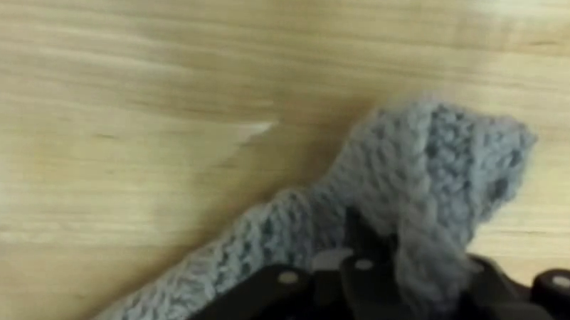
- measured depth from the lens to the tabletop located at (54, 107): 0.158 m
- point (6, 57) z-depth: 0.149 m
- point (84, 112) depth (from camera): 0.159 m
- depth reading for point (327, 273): 0.130 m
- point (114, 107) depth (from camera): 0.159 m
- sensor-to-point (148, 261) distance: 0.193 m
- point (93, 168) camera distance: 0.170 m
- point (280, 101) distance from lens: 0.162 m
